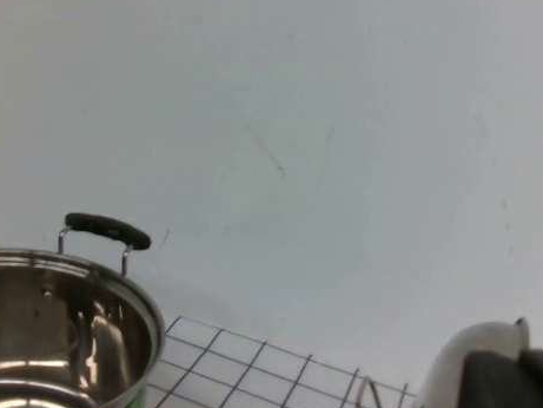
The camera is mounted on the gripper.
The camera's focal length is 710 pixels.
distance from camera to the surface at 285,94 (centimeters) ... 62.9
camera range to the surface at 95,149 (centimeters) ... 70.8
the surface at 78,51 to the surface at 272,206 straight line (centimeters) ... 23.6
line length the surface at 95,149 to the surface at 285,94 (centimeters) ... 20.8
the surface at 272,206 observed depth (centimeters) ... 67.3
the surface at 78,51 camera distance (centimeters) ... 67.2
the surface at 92,118 depth value (centimeters) ... 69.6
